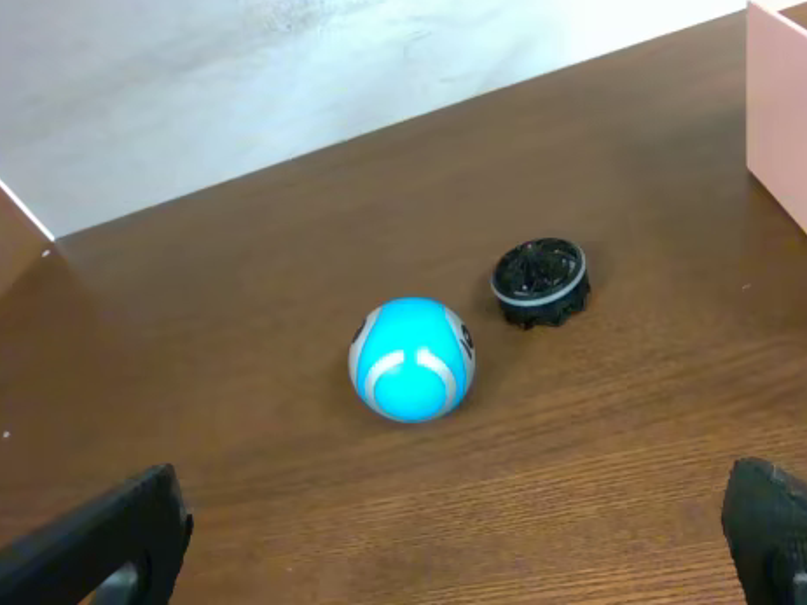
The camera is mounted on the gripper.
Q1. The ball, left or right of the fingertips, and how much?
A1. left by 2.1 cm

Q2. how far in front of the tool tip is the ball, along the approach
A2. 14.1 cm

